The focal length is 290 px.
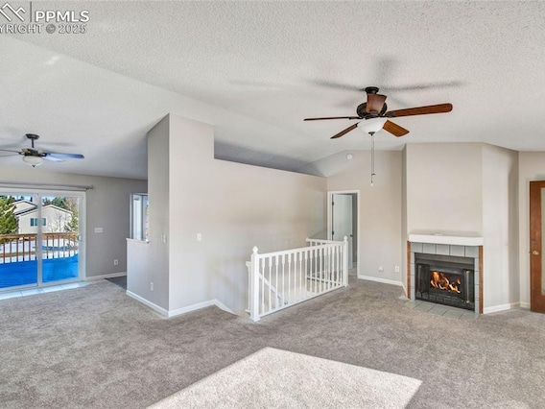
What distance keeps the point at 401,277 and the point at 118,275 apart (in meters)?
6.38

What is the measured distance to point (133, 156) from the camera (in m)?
5.46

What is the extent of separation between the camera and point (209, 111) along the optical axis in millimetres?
4225

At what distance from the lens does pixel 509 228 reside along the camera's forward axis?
4570mm

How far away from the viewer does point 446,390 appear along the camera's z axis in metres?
2.37

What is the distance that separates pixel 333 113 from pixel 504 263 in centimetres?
365

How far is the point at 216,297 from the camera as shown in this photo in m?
4.64

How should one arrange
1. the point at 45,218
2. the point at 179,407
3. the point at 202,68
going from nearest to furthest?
the point at 179,407 → the point at 202,68 → the point at 45,218

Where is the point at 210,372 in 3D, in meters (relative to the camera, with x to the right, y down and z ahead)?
(-0.56, 1.52, 2.61)

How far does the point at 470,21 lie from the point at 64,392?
155 inches

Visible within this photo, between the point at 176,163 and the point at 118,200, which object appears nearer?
the point at 176,163

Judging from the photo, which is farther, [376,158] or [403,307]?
[376,158]

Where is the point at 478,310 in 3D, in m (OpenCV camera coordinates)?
(3.09, 1.59, 4.29)

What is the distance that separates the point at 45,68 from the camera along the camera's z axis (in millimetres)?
2802

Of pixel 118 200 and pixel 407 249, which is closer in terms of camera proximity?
pixel 407 249

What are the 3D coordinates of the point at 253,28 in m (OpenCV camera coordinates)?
(-0.13, -1.24, 2.04)

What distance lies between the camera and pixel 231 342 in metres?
3.23

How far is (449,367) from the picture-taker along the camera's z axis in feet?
8.92

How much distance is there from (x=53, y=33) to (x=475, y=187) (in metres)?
5.45

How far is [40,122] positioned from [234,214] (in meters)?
2.92

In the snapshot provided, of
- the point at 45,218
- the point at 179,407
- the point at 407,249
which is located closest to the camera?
the point at 179,407

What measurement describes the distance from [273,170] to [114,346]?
3.94 meters

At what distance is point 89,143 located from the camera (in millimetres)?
4585
